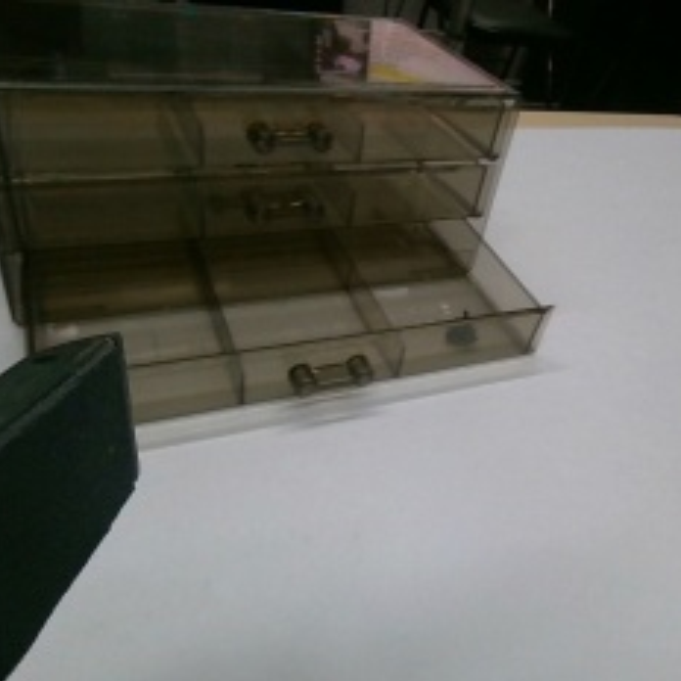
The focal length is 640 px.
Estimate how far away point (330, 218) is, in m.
0.307
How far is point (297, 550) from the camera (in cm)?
21.7
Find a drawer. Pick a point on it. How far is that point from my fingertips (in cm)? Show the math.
Where the fingertips would meet: pixel (453, 363), depth ≈ 11.2 cm
Drawer: pixel (259, 318), depth ≈ 30.8 cm
Forward = object depth − fingertip depth = 30.8 − 11.2 = 19.6 cm
Right of the fingertips ≈ -7.6 cm
Down from the fingertips ≈ -1.8 cm
Distance = √(forward² + right² + down²) = √(19.6² + (-7.6)² + (-1.8)²) = 21.1 cm
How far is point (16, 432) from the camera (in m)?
0.065
